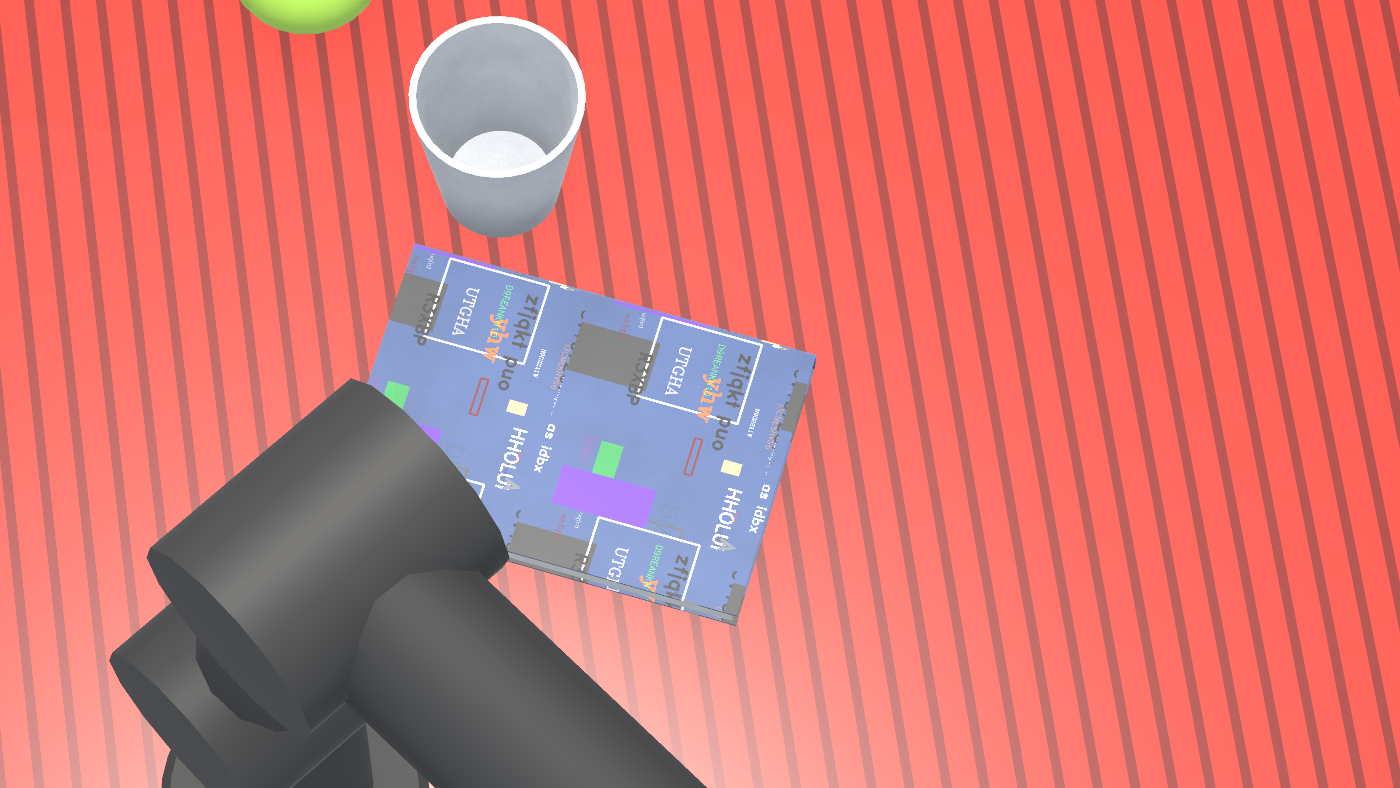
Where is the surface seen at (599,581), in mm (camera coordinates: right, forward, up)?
(-41, 2208, -77)

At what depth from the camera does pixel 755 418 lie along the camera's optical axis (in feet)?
7.30

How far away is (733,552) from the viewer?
7.228 ft

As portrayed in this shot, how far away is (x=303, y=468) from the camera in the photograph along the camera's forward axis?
175.5cm

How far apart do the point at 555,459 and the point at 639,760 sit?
1.567 feet

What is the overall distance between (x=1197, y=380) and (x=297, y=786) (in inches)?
17.61

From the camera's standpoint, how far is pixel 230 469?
222.6 cm

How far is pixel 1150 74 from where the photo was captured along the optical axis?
2.30m

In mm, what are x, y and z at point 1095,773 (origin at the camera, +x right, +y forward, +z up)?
(161, 2186, -154)

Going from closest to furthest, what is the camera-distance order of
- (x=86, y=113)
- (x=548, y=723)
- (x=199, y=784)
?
(x=548, y=723) → (x=199, y=784) → (x=86, y=113)

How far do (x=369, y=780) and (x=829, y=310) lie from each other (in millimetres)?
297

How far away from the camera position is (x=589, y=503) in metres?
2.21

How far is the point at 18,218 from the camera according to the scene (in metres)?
2.27

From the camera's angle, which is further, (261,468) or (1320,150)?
(1320,150)

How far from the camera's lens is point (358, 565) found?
68.66 inches

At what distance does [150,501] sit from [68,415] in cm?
5.2

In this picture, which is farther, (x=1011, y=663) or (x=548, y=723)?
(x=1011, y=663)
